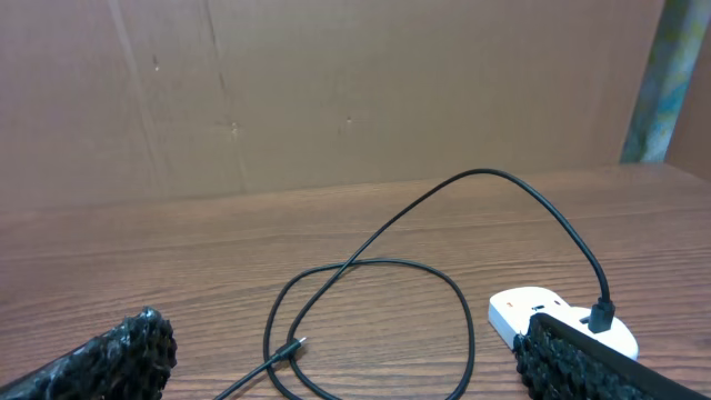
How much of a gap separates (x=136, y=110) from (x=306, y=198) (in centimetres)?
31.0

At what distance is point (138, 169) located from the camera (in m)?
0.624

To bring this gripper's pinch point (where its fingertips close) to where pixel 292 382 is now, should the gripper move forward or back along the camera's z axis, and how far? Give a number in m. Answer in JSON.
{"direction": "forward", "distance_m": 0.194}

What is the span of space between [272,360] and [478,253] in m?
0.257

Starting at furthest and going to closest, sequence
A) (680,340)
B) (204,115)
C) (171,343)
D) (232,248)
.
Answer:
(204,115), (232,248), (680,340), (171,343)

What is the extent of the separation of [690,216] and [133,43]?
81.2 cm

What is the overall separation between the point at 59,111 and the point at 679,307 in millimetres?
849

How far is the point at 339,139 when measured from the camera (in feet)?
1.991

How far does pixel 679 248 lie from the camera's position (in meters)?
0.401

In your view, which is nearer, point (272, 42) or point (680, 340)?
point (680, 340)

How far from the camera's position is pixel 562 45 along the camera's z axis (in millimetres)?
548

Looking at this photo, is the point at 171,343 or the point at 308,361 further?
the point at 308,361

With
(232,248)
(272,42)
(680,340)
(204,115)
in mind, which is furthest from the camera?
(204,115)

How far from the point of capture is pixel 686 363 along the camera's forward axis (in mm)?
274

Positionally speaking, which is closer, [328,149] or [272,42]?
[272,42]

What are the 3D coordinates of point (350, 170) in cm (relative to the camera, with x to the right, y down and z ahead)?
(-0.3, -4.9, 63.0)

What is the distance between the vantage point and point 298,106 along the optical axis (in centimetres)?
58.3

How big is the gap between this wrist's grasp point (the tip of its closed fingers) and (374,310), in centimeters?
27.2

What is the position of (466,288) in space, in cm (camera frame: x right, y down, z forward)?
(11.8, 9.3, 37.3)

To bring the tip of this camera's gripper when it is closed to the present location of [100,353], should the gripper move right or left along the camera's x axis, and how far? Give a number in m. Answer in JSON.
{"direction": "left", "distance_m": 0.048}

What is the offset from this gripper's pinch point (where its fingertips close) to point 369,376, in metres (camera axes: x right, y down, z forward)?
(0.014, 0.108, 0.194)

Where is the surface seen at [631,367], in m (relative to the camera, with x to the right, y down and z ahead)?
(0.050, 0.031, 0.065)

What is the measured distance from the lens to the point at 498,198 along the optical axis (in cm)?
54.5

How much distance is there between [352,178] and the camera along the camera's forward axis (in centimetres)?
63.6

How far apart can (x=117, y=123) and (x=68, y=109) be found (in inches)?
3.03

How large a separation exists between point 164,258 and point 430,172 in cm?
43.4

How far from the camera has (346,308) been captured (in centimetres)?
36.0
